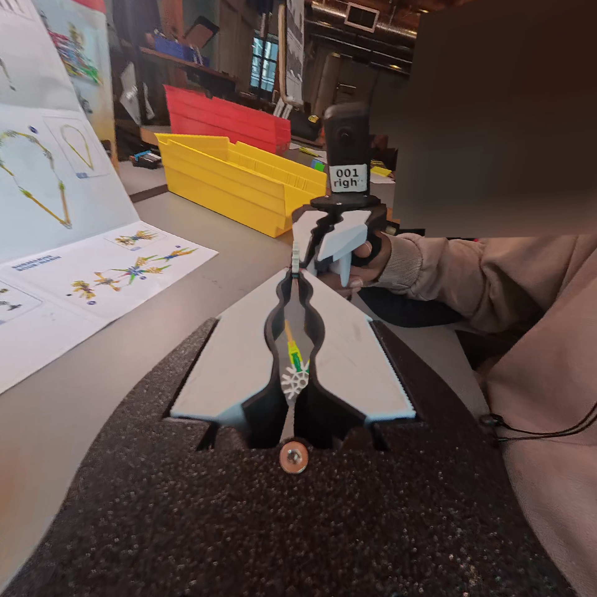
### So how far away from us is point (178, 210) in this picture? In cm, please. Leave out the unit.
47.7

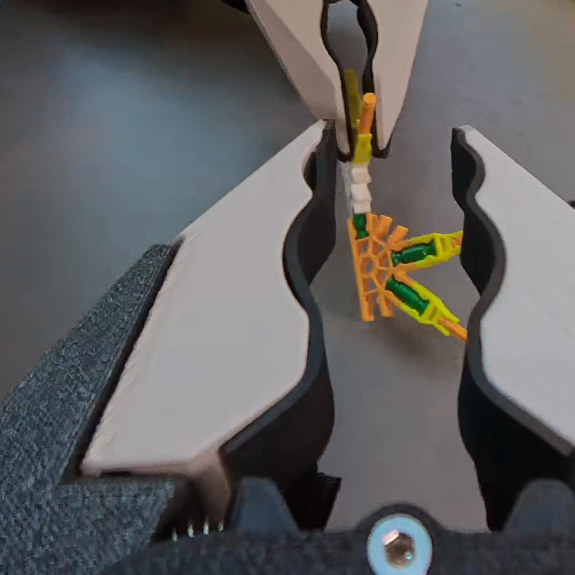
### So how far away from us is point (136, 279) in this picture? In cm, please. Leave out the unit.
9.5

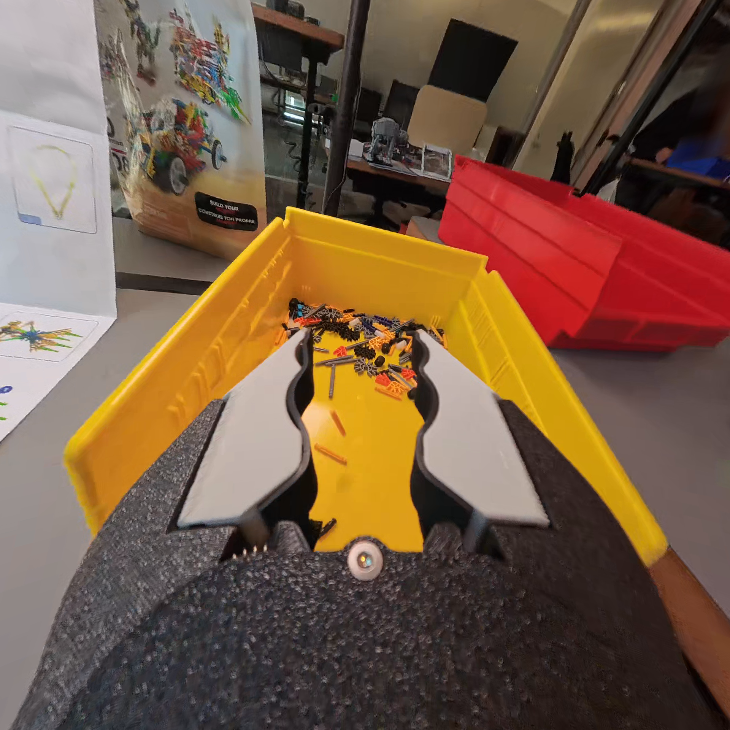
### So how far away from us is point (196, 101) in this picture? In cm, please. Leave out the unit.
29.4

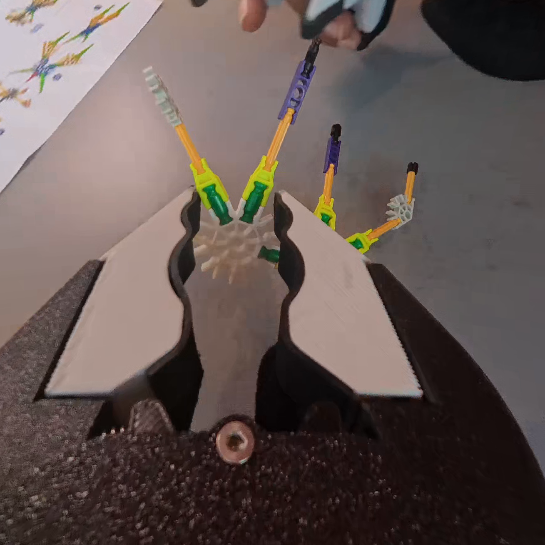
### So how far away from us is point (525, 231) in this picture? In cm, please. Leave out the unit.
20.2

